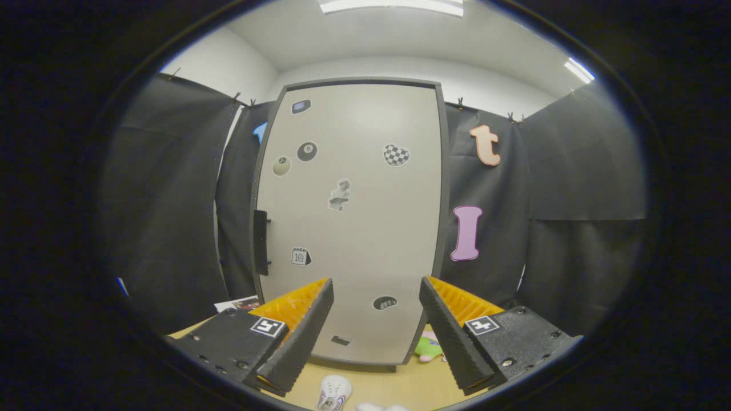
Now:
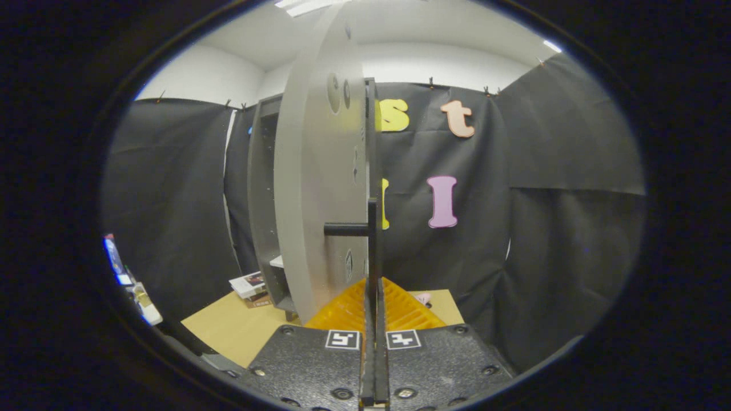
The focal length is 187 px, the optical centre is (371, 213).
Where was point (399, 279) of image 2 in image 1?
hidden
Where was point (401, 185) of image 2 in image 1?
hidden
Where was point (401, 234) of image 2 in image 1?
hidden
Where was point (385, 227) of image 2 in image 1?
hidden
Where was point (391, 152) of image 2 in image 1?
hidden
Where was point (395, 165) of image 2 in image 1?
hidden
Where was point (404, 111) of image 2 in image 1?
hidden
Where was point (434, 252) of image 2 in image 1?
hidden
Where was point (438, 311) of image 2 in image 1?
hidden
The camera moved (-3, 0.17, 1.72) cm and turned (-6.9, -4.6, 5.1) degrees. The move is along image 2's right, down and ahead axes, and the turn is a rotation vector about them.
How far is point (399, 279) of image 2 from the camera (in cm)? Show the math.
Match in image 1: hidden, so can't triangulate
Depth ≈ 100.1 cm
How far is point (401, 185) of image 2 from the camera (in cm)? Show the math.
Match in image 1: hidden, so can't triangulate
Depth ≈ 95.5 cm
